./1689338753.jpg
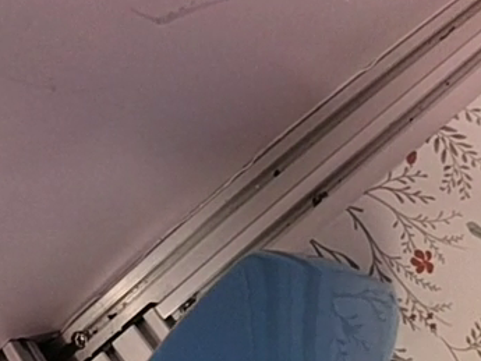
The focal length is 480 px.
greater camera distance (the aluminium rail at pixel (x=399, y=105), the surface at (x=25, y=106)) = aluminium rail at pixel (x=399, y=105)
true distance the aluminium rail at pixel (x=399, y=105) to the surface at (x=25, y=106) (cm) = 23.4
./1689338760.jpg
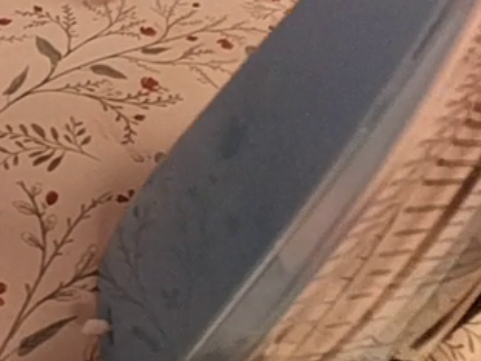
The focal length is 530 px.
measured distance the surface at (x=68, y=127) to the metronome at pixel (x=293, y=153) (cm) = 19.4
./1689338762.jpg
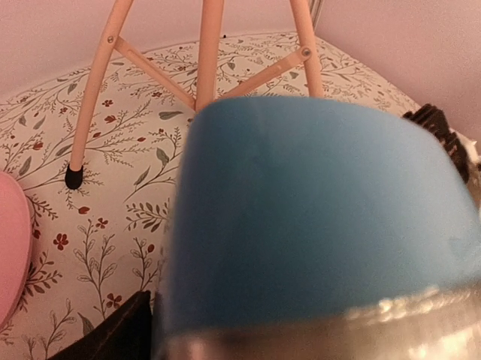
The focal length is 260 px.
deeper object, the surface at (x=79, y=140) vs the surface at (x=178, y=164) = surface at (x=178, y=164)
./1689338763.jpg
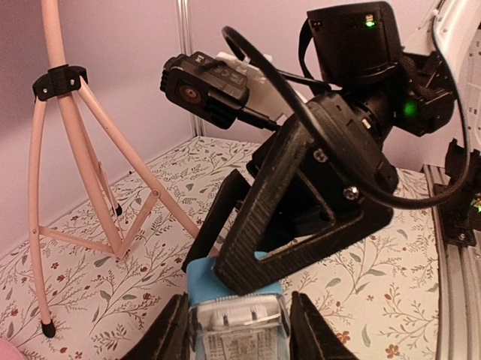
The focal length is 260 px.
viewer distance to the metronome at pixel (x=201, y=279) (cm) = 9.5
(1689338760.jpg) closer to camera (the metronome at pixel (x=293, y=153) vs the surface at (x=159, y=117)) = metronome at pixel (x=293, y=153)
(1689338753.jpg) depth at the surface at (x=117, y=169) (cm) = 23.4
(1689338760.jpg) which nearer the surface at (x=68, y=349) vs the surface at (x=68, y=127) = surface at (x=68, y=349)
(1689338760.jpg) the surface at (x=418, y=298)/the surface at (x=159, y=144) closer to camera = surface at (x=418, y=298)
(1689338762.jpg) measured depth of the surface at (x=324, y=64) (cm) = 51.3
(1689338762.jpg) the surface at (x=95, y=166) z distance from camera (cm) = 25.6
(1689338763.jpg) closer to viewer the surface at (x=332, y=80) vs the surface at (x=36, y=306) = surface at (x=332, y=80)
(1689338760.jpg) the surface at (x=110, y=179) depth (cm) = 25.8
